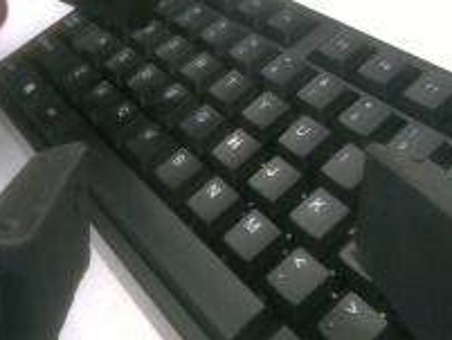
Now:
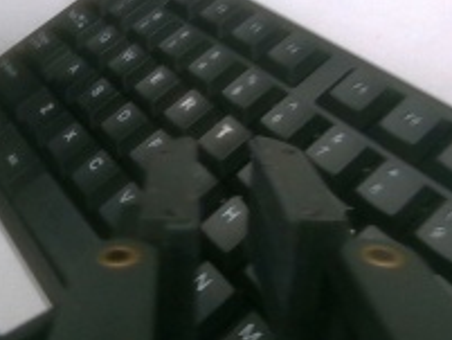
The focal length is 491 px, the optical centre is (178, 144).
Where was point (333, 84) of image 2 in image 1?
[322, 43]
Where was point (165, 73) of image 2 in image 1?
[180, 40]
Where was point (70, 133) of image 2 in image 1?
[101, 90]
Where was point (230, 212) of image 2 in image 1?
[235, 140]
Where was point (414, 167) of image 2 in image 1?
[386, 103]
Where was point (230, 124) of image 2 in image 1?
[235, 76]
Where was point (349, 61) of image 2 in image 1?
[336, 27]
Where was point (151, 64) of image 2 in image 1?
[169, 34]
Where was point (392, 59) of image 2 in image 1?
[373, 30]
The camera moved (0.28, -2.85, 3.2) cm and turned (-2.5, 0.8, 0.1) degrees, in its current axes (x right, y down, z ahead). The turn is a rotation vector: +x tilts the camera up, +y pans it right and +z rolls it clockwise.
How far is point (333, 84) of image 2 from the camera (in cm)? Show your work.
Match in image 1: (322, 43)
Lens distortion: small
Without the rotation = (322, 43) rotated by (2.5, -0.8, -0.1) degrees = (316, 21)
Disparity in y = 21 − 84 = -63 px
Pixels from centre = 21 − 144 = -123 px
Depth = (focal length × move down − pixels from centre × move ahead) / disparity = (491 × (-2.85) − (-123) × 3.2) / (-63) = (-1399.35 − (-393.6)) / (-63) = -1005.75 / (-63) = 16.0 cm
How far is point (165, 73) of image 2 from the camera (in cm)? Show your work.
Match in image 1: (180, 40)
Lens distortion: small
Without the rotation = (180, 40) rotated by (2.5, -0.8, -0.1) degrees = (173, 17)
Disparity in y = 17 − 73 = -56 px
Pixels from centre = 17 − 144 = -127 px
Depth = (focal length × move down − pixels from centre × move ahead) / disparity = (491 × (-2.85) − (-127) × 3.2) / (-56) = (-1399.35 − (-406.4)) / (-56) = -992.95 / (-56) = 17.7 cm
